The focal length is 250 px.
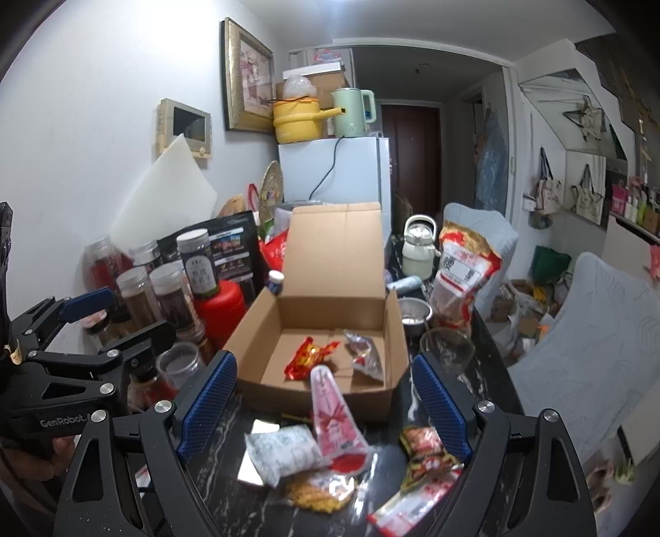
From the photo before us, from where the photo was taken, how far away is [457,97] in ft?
7.60

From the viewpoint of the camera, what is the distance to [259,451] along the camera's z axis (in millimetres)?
248

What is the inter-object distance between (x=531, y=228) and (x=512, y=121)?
888 mm

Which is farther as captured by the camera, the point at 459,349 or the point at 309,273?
the point at 309,273

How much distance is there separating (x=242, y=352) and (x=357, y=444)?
0.23m

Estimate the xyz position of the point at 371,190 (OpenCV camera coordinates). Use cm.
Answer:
(21.1, -42.1, 110.6)

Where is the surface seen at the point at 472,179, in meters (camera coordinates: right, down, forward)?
(1.874, -1.308, 2.647)

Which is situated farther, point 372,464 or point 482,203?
point 482,203

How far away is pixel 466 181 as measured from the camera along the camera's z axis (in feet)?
9.18

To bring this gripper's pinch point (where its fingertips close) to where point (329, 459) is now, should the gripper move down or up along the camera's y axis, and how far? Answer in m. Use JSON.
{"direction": "down", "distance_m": 0.191}

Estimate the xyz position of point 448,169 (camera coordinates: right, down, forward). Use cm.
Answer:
(186.0, -168.7, 323.9)

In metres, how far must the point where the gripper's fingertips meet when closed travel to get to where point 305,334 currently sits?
0.44

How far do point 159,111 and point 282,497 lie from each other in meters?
0.82

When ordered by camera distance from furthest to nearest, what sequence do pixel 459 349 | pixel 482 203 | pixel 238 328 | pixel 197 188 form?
pixel 482 203, pixel 197 188, pixel 238 328, pixel 459 349

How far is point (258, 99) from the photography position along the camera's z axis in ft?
2.90

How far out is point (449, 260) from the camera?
46.9 centimetres

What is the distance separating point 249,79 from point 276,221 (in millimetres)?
663

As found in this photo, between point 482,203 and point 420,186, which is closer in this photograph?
point 482,203

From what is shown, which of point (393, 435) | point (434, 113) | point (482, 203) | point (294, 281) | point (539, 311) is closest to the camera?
point (393, 435)

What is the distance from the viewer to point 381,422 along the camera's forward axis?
352 millimetres

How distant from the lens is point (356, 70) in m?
1.93

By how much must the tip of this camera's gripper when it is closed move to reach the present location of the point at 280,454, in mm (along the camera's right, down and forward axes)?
(-53, 161, 111)

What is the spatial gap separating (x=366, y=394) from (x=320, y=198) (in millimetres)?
1002

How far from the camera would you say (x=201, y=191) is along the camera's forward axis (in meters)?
0.63

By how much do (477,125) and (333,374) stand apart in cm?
327.9

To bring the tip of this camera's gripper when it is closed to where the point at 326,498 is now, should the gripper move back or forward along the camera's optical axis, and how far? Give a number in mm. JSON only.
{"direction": "forward", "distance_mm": 97}

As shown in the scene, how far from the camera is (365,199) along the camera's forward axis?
1129mm
